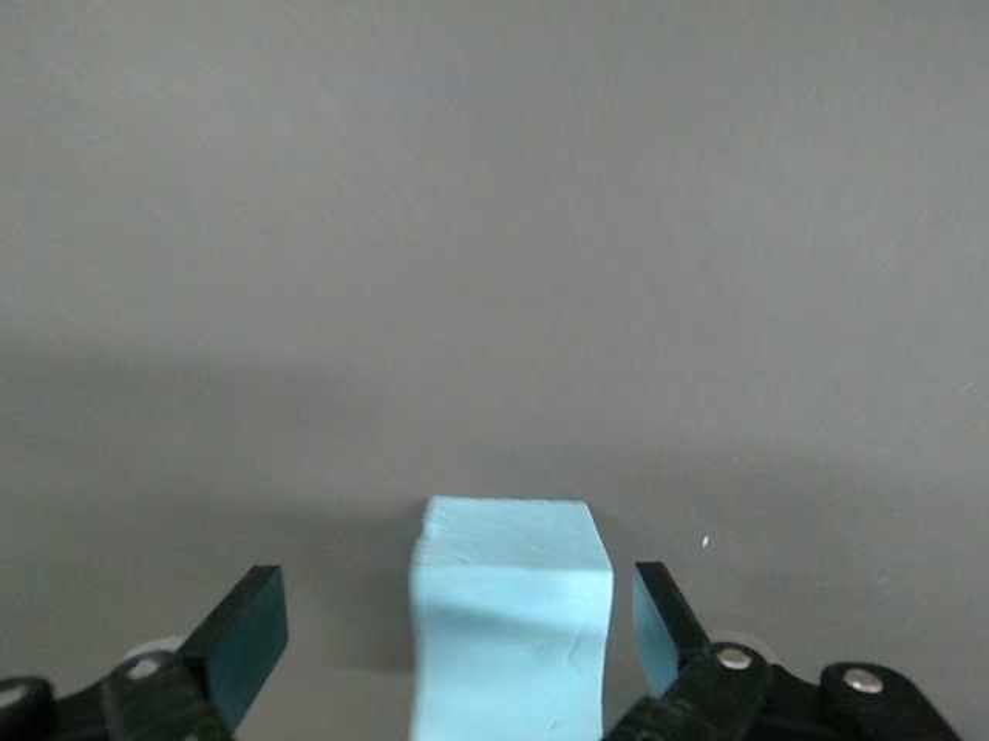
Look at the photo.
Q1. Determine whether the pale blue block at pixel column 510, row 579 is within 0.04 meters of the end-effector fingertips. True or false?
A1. True.

